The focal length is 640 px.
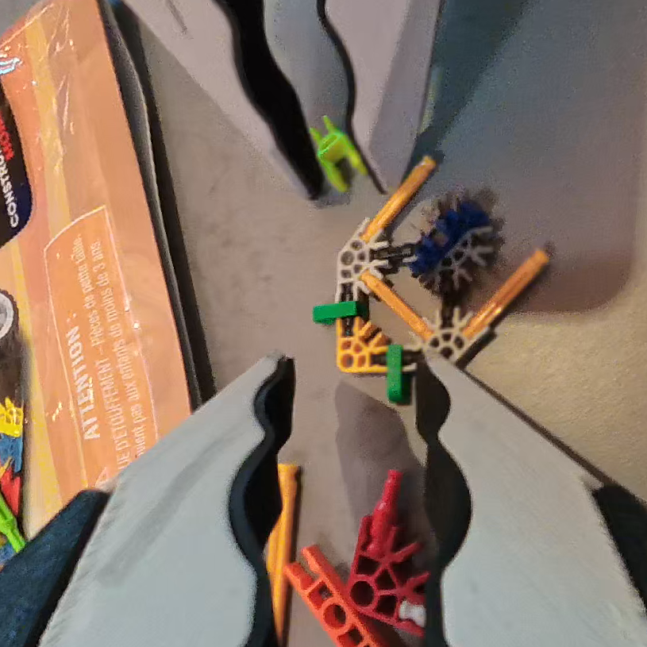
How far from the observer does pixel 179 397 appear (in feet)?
0.593

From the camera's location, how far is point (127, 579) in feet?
0.252

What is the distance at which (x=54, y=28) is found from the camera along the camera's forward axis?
0.743ft

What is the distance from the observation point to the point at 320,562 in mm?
158

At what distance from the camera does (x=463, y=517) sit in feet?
0.292

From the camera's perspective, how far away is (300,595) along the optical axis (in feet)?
0.541

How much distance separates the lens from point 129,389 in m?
0.189
